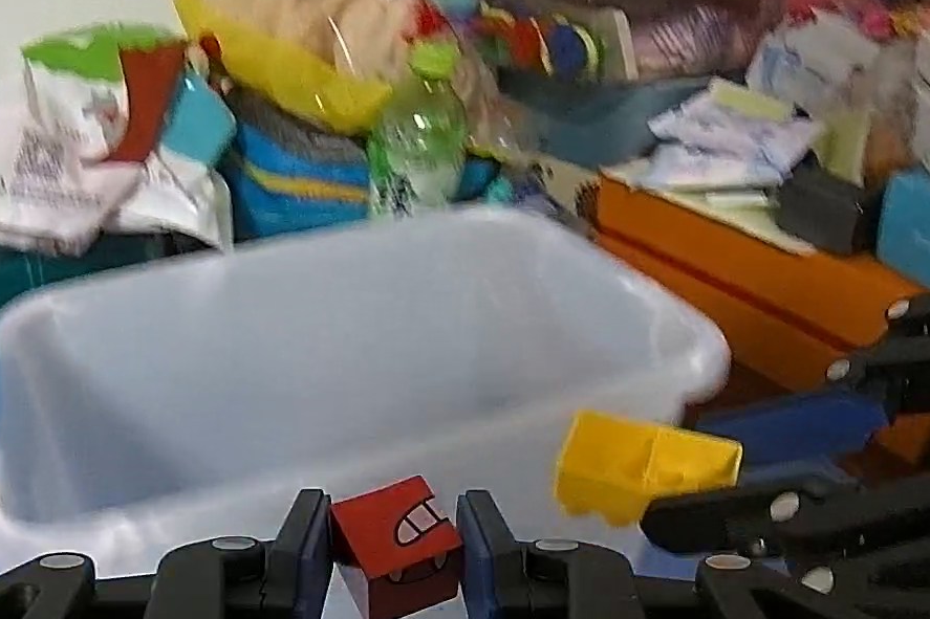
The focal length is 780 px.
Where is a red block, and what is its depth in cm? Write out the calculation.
Position in the image: (395, 546)
Edges: (375, 490), (421, 609)
Span in the image = sqrt((421 - 375)^2 + (609 - 490)^2) = 128 px
Actual span: about 2.4 cm
Depth = focal length * actual span / span in the image = 780 * 2.4 / 128 = 14.6 cm
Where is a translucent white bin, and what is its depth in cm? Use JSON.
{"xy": [145, 413], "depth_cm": 37.6}
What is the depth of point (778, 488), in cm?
16.0
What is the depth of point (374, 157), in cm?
50.3
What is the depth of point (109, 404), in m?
0.36
